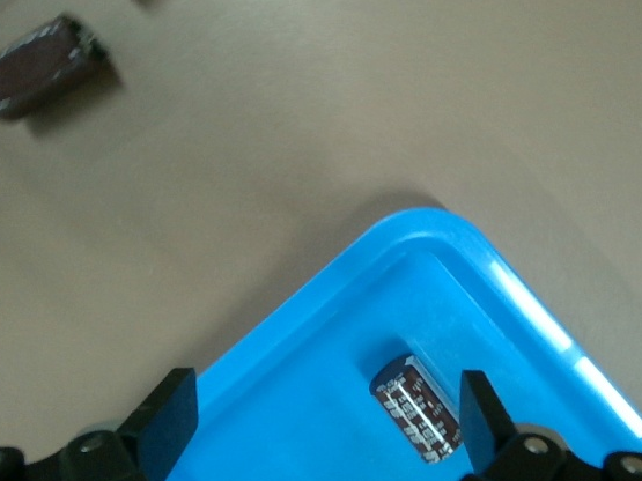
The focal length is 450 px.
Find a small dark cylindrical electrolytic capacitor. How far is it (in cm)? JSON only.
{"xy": [415, 408], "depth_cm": 22.3}
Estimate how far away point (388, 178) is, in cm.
23.8
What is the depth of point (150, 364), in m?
0.256
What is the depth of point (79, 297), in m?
0.255
